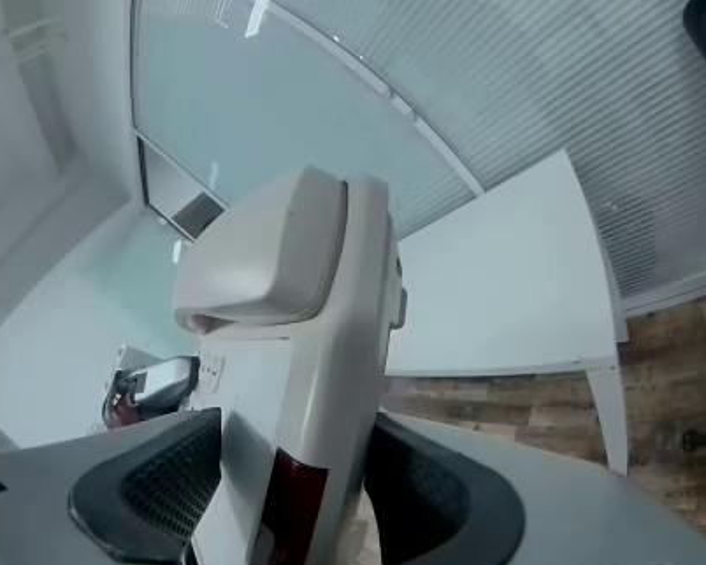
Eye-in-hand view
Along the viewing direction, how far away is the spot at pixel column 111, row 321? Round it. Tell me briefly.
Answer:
Somewhere near 145 cm.
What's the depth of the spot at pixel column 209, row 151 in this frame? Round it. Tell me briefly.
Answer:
Somewhere near 106 cm.
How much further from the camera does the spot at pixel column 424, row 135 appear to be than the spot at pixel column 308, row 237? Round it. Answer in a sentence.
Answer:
My estimate is 66 cm.
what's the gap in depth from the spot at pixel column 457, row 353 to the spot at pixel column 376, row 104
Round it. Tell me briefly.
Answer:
24 cm.
